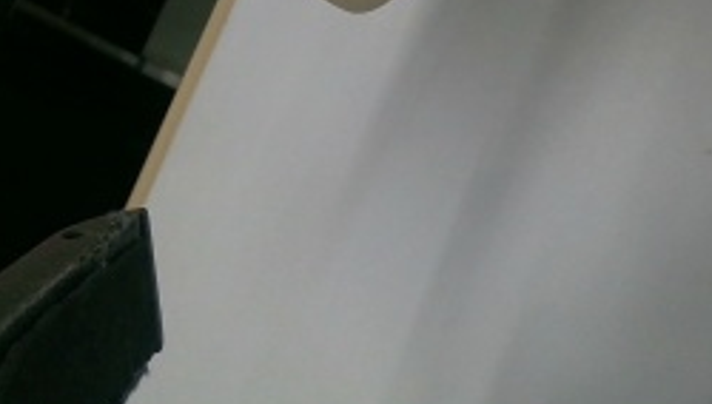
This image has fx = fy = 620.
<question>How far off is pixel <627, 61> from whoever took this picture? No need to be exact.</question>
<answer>0.17 m</answer>
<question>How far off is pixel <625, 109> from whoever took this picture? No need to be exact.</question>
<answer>0.16 m</answer>
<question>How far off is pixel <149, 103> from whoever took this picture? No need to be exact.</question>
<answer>1.55 m</answer>
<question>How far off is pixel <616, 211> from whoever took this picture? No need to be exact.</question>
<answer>0.16 m</answer>
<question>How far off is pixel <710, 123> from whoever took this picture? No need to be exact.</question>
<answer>0.15 m</answer>
